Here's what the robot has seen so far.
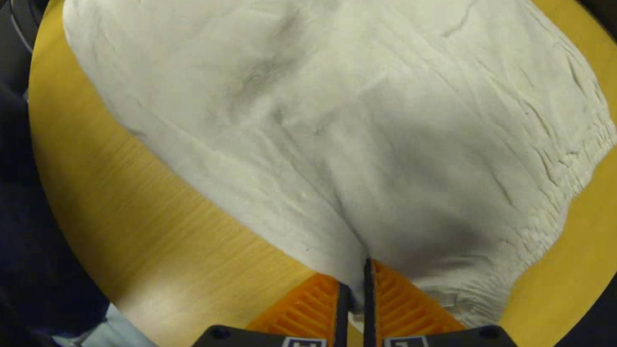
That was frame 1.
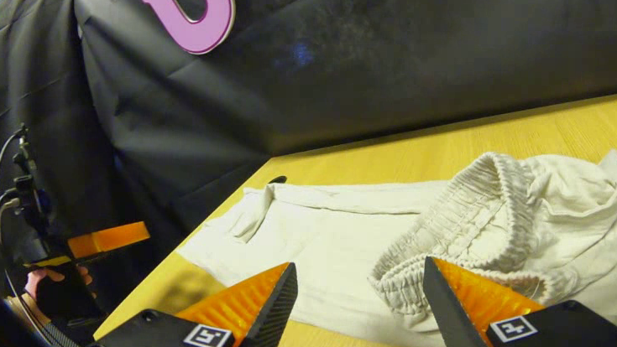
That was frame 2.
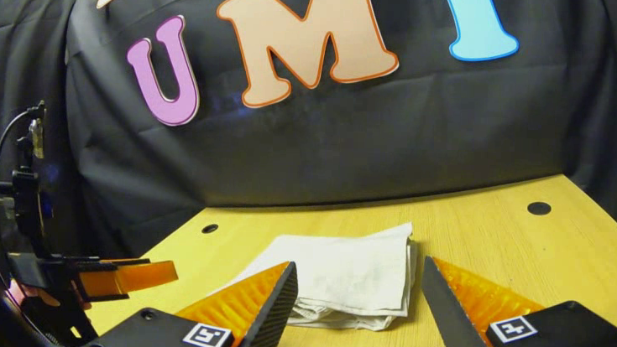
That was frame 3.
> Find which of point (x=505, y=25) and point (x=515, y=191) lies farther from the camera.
Point (x=515, y=191)
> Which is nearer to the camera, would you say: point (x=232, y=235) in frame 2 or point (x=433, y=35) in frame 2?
Point (x=433, y=35) in frame 2
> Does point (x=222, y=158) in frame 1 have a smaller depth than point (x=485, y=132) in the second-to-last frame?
Yep
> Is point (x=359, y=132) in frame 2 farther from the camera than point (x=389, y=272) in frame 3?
Yep
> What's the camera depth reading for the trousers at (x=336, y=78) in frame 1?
6.0 inches
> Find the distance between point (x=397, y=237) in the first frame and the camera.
5.6 inches
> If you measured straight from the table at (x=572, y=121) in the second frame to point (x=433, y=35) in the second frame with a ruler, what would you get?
10.7 inches
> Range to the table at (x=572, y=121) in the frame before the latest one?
10.0 inches
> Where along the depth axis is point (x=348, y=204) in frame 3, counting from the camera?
27.1 inches
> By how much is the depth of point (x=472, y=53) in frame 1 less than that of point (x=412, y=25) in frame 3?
11.9 inches
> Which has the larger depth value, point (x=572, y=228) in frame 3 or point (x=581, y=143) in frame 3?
Point (x=581, y=143) in frame 3
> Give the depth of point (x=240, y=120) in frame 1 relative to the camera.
6.1 inches
